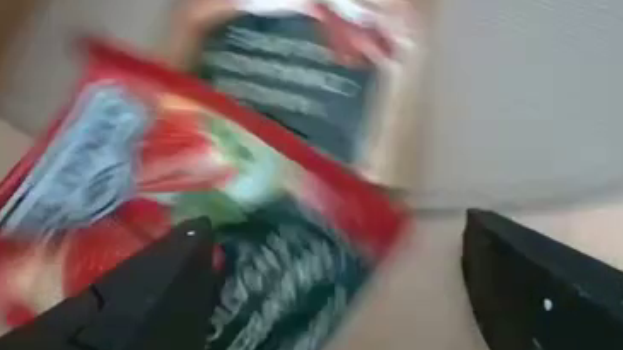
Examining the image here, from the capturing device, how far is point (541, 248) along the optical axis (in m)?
0.09

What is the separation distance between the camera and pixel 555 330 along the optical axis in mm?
79

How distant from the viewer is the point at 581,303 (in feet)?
0.24

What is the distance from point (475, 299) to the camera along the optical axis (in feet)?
0.34

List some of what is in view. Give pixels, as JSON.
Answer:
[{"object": "red sachet", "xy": [113, 246]}]

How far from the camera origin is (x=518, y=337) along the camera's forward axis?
0.09 meters

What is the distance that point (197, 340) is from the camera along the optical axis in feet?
0.30

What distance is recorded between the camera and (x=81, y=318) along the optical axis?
0.07m

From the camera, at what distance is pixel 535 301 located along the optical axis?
83 mm
